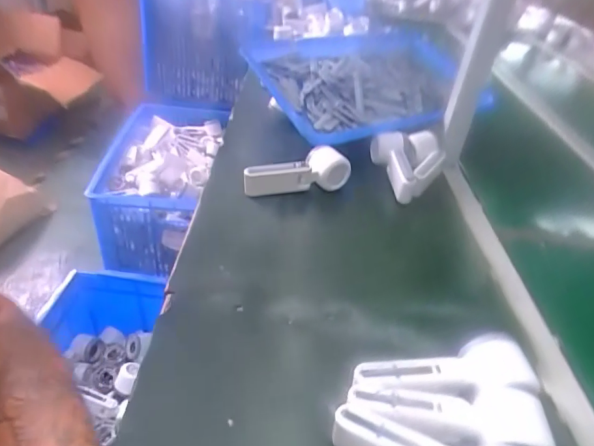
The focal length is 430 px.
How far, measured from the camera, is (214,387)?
0.392m

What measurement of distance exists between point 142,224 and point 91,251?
0.726m

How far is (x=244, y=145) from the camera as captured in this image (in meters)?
0.818

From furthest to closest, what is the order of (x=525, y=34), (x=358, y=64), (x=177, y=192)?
(x=525, y=34)
(x=177, y=192)
(x=358, y=64)

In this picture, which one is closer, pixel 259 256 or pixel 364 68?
pixel 259 256

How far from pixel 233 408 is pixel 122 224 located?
34.11 inches

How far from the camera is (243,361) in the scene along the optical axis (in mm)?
418

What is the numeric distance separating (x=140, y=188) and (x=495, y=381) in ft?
3.345

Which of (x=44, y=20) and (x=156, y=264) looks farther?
(x=44, y=20)

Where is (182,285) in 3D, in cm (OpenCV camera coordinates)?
(-12.9, 7.0, 48.7)

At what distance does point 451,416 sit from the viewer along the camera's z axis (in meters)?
0.352

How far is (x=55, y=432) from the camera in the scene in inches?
10.91

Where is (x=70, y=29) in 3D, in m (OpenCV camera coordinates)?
(-0.926, -0.786, 1.795)

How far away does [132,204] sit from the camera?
110.1cm

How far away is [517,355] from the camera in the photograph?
1.249ft

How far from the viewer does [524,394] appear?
357mm

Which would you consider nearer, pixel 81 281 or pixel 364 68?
pixel 364 68

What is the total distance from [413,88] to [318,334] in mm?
489

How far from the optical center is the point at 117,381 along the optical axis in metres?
0.888

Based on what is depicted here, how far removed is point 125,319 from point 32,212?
0.652 meters

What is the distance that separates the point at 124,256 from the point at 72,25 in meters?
1.155

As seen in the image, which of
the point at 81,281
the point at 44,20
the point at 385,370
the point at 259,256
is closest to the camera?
the point at 385,370

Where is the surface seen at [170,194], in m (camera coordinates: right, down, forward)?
(-0.342, -0.077, 1.175)
